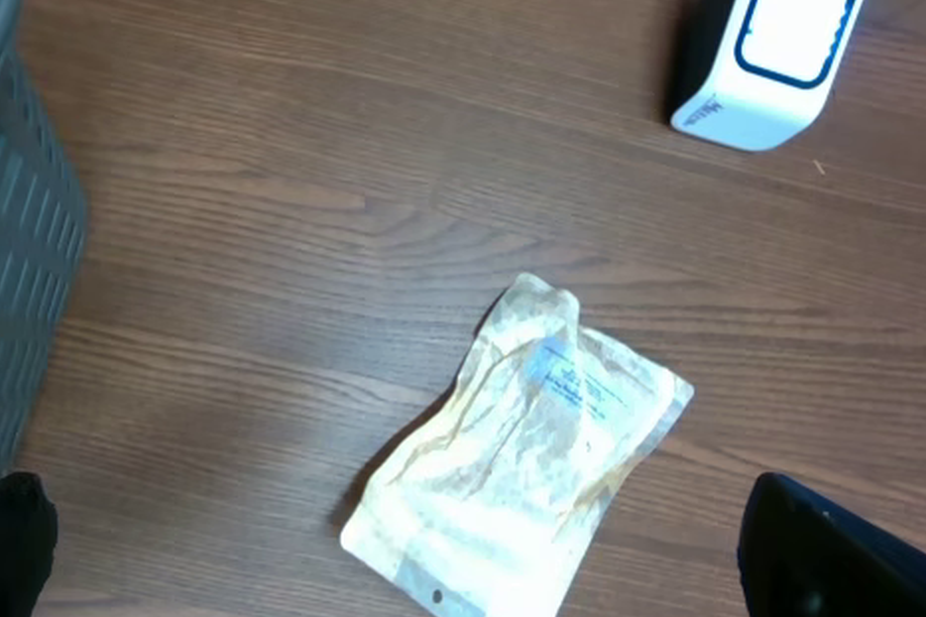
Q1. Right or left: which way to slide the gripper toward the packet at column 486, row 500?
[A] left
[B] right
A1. B

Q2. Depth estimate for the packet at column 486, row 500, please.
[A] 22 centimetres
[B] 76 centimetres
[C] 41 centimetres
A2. C

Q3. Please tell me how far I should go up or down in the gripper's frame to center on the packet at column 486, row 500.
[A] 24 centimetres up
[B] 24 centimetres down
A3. B

